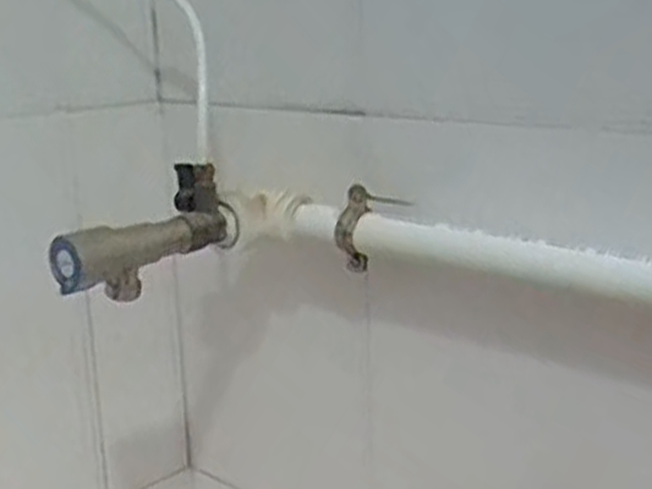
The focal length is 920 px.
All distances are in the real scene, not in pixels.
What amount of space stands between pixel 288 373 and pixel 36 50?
274 mm

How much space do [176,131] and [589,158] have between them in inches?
12.84

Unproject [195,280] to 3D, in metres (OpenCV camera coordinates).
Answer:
(-0.097, 0.027, 0.677)

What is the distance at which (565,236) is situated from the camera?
0.499 meters

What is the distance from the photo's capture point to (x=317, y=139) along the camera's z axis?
0.561m

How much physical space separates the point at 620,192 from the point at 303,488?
1.078 ft

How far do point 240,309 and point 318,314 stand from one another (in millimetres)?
82

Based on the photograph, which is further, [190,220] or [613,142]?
[190,220]

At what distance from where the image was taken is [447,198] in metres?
0.517

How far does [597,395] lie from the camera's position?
1.609ft

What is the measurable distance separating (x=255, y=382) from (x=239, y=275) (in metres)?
0.085

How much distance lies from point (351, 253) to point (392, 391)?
10.6 cm

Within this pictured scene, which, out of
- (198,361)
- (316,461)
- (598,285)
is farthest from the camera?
(198,361)

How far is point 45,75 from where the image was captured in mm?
596

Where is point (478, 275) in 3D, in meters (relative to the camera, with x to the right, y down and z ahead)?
(0.080, 0.016, 0.480)

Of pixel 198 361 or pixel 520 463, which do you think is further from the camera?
pixel 198 361

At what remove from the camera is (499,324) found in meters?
0.501

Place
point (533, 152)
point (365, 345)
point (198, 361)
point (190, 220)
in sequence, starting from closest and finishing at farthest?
point (533, 152) → point (190, 220) → point (365, 345) → point (198, 361)

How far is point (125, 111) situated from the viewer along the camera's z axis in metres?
0.645

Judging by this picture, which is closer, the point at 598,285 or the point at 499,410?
the point at 598,285

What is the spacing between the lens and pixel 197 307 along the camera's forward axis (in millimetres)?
688

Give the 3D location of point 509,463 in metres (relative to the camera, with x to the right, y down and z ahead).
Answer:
(0.110, 0.131, 0.550)

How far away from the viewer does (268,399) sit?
26.22 inches
